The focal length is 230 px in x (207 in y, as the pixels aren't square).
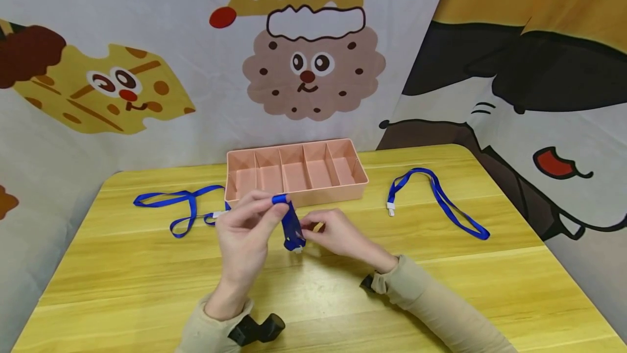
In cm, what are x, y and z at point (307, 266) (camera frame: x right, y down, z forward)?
(-0.7, 19.9, 46.0)

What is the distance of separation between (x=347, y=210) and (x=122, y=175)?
57.8 centimetres

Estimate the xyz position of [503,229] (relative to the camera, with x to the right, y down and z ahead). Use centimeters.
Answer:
(43.5, 13.3, 51.9)

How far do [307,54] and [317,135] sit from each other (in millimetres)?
214

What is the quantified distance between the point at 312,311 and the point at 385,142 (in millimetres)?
484

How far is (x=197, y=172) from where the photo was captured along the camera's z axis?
616mm

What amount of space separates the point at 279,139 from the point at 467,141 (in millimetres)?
558

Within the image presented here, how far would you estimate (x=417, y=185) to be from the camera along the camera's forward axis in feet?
1.967

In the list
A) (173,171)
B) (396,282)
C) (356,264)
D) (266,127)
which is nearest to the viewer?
(396,282)

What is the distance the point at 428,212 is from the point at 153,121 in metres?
0.656

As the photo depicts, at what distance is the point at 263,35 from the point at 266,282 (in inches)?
18.79

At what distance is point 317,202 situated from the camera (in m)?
0.531

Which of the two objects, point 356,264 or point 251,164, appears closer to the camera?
point 356,264

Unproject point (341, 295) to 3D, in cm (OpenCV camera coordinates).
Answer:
(5.6, 24.6, 43.1)

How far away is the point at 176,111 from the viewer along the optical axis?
0.471m

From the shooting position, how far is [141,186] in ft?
1.873

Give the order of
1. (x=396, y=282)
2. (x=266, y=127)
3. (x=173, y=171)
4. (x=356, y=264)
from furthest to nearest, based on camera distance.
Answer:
(x=173, y=171)
(x=266, y=127)
(x=356, y=264)
(x=396, y=282)

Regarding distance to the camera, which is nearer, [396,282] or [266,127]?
[396,282]

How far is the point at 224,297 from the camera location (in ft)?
0.832

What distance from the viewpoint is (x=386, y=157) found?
2.194ft

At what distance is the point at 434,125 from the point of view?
61.6 centimetres

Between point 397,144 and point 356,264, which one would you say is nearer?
point 356,264

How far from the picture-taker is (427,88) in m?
0.488
